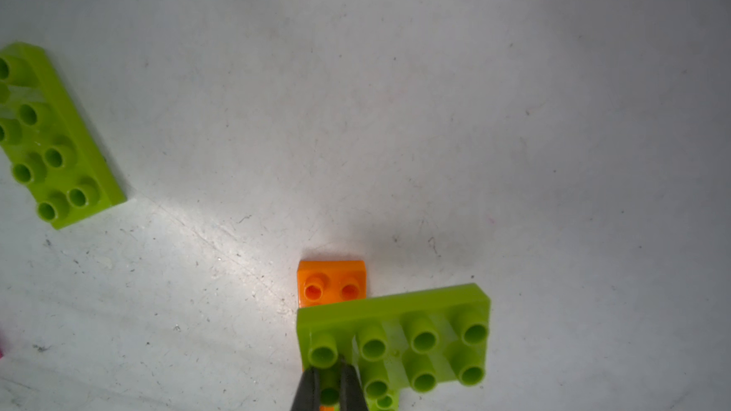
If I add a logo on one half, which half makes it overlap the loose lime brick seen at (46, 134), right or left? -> Left.
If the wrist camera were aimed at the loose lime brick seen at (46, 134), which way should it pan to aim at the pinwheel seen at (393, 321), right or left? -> Right.
